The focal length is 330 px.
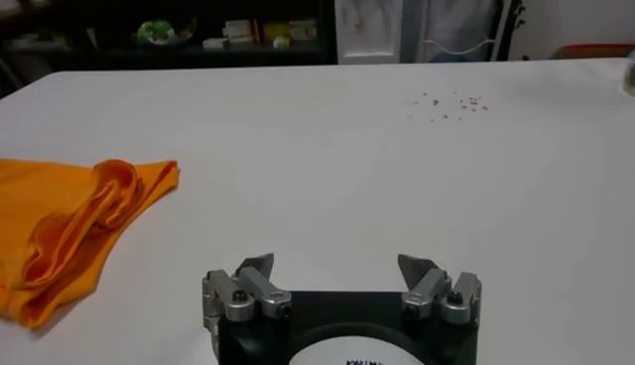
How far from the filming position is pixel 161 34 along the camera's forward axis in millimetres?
1776

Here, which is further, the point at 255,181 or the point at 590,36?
the point at 590,36

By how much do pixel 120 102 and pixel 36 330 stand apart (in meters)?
0.451

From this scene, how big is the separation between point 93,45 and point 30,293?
2.216 metres

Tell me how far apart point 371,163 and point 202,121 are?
0.289 metres

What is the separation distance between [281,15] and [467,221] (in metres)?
1.833

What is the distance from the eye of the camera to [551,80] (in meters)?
0.512

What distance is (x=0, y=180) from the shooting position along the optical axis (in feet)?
1.402

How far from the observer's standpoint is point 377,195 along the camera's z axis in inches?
14.03

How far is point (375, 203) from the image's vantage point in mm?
347

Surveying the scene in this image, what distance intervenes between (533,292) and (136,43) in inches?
87.95

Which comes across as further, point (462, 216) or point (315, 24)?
point (315, 24)

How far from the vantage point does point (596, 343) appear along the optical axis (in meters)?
0.226

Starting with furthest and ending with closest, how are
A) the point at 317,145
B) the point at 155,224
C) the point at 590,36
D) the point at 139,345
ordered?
the point at 590,36, the point at 317,145, the point at 155,224, the point at 139,345

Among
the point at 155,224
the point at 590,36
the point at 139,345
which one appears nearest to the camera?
the point at 139,345

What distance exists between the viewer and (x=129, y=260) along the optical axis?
322mm

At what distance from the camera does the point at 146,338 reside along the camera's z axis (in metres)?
0.259

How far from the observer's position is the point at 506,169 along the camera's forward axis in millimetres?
368

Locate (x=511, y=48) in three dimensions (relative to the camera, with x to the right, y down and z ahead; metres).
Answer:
(1.023, -0.729, 1.731)

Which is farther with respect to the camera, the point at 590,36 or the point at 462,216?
the point at 590,36

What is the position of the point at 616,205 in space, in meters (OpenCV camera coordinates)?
(0.288, 0.021, 0.314)

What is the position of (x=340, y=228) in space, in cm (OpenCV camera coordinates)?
(2.0, 4.5, 32.7)

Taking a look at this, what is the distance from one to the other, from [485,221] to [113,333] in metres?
0.346
